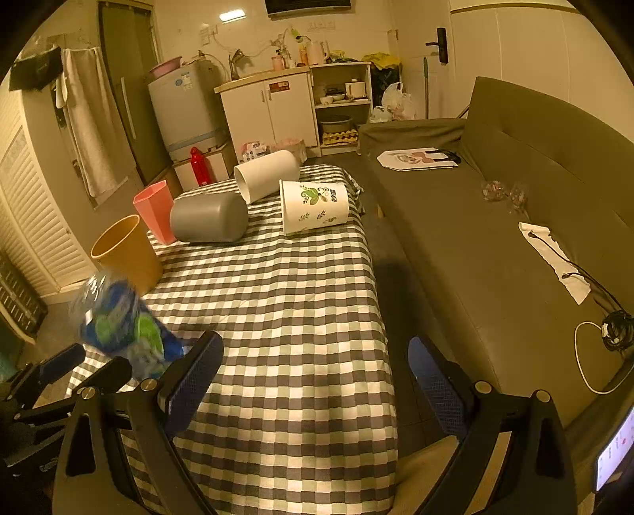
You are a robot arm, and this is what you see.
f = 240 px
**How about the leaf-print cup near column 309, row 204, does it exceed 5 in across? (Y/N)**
N

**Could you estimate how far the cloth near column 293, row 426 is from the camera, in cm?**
It's about 15.2 cm away.

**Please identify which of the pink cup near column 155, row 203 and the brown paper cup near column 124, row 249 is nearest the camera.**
the brown paper cup

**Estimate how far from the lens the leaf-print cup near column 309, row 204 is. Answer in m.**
It's 0.278 m away.

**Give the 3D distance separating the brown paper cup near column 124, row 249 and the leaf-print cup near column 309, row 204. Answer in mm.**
Best guess: 236 mm.

